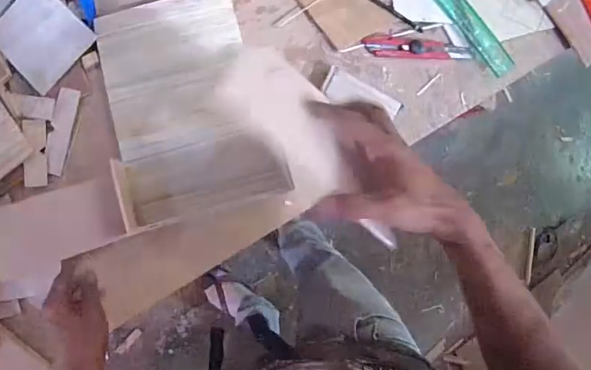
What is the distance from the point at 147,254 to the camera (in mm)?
574

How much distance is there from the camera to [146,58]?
570 millimetres

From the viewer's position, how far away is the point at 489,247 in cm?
38.3

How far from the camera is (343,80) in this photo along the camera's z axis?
61.1 centimetres

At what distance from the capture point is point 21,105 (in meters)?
0.525

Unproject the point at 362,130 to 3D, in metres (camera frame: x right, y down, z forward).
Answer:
(0.062, -0.050, 0.423)

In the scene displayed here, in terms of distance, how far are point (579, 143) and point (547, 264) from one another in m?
0.529

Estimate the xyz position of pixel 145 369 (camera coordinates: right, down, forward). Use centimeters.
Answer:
(-46.1, 56.3, 128.7)

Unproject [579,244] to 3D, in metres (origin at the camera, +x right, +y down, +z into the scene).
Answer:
(1.177, 0.213, 1.636)

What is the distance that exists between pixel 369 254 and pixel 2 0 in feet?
3.852

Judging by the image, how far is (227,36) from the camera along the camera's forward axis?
591 mm

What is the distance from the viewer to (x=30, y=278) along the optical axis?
1.707ft

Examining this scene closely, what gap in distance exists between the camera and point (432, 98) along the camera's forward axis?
0.661 meters

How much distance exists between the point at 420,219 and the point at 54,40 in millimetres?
510

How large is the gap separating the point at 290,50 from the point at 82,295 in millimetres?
417

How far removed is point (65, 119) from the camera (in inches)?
21.75
